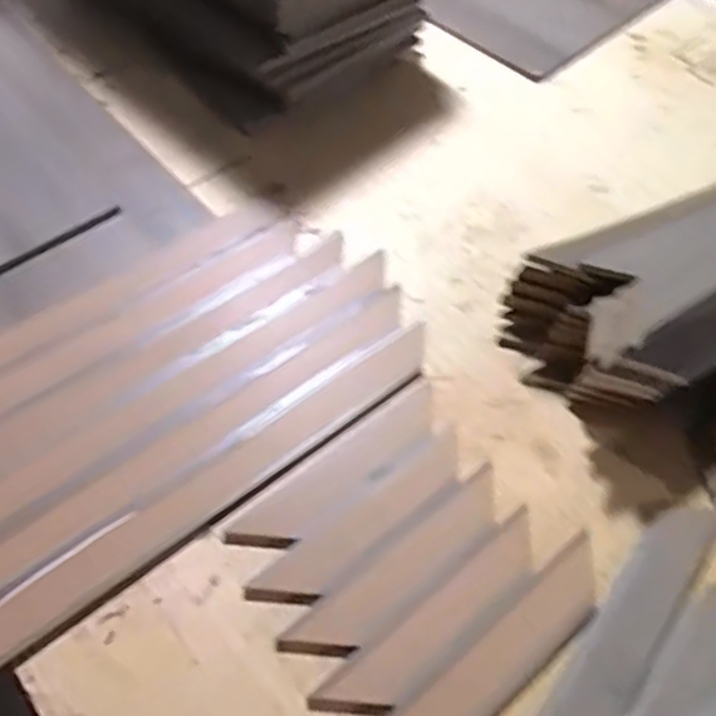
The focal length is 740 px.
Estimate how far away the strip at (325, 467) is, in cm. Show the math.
Edge pixels: (226, 540), (429, 386)
True span ~ 21.8 cm
Span in the image = sqrt((429 - 226)**2 + (540 - 386)**2) = 255 px
Depth = focal length * true span / span in the image = 740 * 21.8 / 255 = 63.3 cm
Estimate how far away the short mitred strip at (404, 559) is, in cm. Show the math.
Edge pixels: (280, 649), (490, 477)
True span ~ 21.3 cm
Span in the image = sqrt((490 - 280)**2 + (649 - 477)**2) = 271 px
Depth = focal length * true span / span in the image = 740 * 21.3 / 271 = 58.2 cm
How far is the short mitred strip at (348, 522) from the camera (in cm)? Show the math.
Edge pixels: (253, 598), (453, 434)
True span ~ 21.0 cm
Span in the image = sqrt((453 - 253)**2 + (598 - 434)**2) = 259 px
Depth = focal length * true span / span in the image = 740 * 21.0 / 259 = 60.0 cm
